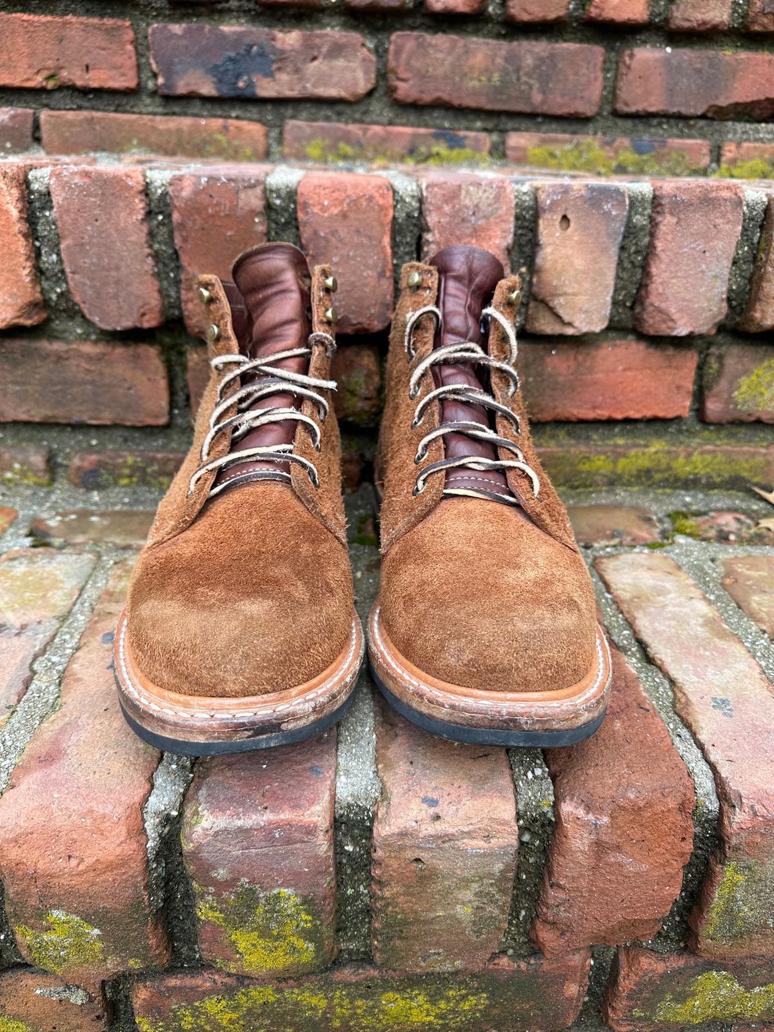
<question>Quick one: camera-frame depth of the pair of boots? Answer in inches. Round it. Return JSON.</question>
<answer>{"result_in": 16}</answer>
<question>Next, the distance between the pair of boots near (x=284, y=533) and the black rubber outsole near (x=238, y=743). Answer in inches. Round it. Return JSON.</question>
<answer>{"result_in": 4}</answer>
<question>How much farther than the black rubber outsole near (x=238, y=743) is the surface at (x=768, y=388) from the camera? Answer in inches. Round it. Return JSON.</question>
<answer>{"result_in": 9}</answer>
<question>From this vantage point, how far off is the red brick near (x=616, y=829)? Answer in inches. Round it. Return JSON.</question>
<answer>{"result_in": 14}</answer>
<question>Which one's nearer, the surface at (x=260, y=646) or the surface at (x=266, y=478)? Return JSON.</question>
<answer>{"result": "surface at (x=260, y=646)"}</answer>
